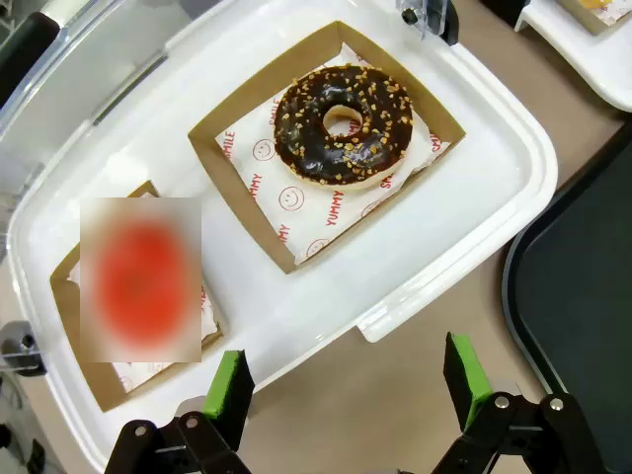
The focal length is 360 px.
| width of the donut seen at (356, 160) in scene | 3.5 inches. |
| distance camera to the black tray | 8.2 inches. |
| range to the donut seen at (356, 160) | 8.2 inches. |
